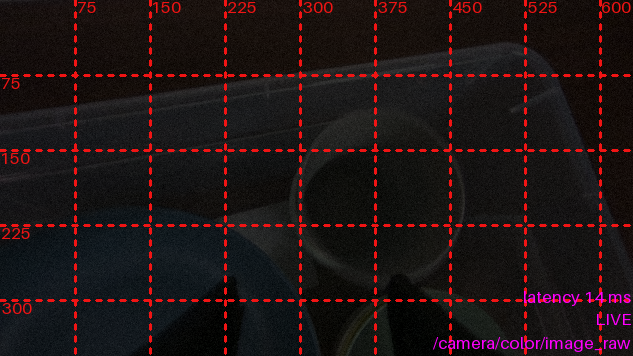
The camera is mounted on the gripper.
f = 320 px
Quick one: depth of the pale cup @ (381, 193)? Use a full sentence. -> The estimated depth of the pale cup @ (381, 193) from the camera is 27.0cm.
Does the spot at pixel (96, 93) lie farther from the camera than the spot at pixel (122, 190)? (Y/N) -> Y
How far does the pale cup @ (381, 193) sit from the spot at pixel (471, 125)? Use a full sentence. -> The pale cup @ (381, 193) lies at a distance from the spot at pixel (471, 125) of about 8.9cm.
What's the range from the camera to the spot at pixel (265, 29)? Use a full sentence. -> Relative to the camera, the spot at pixel (265, 29) sits at a depth of 29.5cm.
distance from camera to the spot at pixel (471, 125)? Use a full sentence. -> The camera sees the spot at pixel (471, 125) at a depth of 21.3cm.
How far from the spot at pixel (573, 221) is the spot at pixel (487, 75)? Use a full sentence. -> The direct distance between the spot at pixel (487, 75) and the spot at pixel (573, 221) works out to 9.0cm.
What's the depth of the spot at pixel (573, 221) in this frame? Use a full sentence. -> The distance from the camera to the spot at pixel (573, 221) is 16.8cm.
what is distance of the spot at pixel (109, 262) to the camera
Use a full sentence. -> From the lens, the spot at pixel (109, 262) is about 19.1cm away.
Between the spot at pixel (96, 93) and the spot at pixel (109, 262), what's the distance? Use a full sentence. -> Measured point to point, the spot at pixel (96, 93) and the spot at pixel (109, 262) are 14.7cm apart.
